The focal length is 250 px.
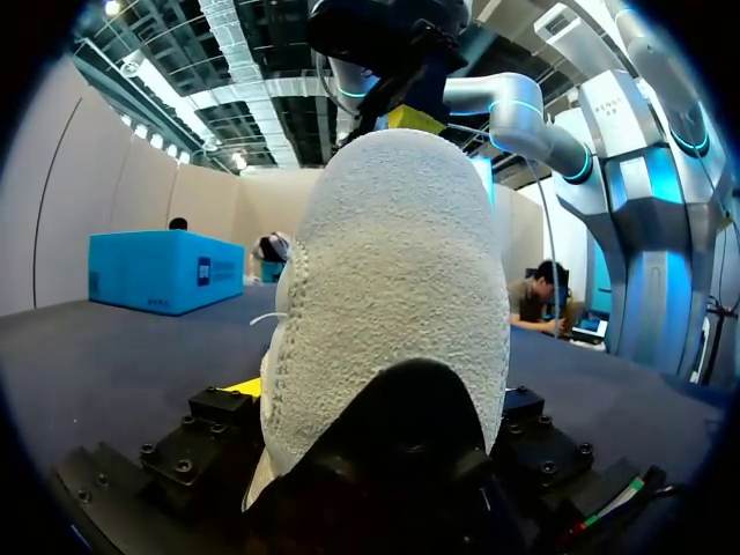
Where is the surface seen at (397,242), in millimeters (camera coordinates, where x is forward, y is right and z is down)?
(64, 8, -11)

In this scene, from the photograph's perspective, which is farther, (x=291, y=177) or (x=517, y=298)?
(x=291, y=177)

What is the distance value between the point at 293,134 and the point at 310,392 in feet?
20.495

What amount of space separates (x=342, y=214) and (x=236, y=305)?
493mm

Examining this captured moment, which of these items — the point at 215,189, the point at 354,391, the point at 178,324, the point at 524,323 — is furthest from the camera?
the point at 215,189

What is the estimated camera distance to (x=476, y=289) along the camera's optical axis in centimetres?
6.4

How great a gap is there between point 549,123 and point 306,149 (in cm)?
604.2

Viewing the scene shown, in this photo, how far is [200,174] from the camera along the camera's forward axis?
1.957 metres

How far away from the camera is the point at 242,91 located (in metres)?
3.187

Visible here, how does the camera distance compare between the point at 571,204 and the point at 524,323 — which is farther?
the point at 524,323

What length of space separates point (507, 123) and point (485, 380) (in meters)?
0.509

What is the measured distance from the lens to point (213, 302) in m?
0.458

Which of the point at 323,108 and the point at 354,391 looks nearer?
the point at 354,391

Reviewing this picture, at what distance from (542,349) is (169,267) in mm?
588

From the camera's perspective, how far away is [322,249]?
67 mm

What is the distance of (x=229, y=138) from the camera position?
4.632m

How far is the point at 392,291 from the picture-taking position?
0.201ft

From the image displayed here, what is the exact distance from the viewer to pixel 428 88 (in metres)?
0.161

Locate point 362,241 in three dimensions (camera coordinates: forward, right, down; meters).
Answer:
(0.064, -0.002, -0.011)

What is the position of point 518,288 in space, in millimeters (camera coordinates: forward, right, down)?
(1539, 1091, 39)

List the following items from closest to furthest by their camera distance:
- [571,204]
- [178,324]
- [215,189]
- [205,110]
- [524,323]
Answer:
1. [178,324]
2. [571,204]
3. [524,323]
4. [215,189]
5. [205,110]

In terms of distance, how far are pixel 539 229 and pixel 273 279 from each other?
303.0 centimetres

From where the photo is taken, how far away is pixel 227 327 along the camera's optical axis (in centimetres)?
30.2
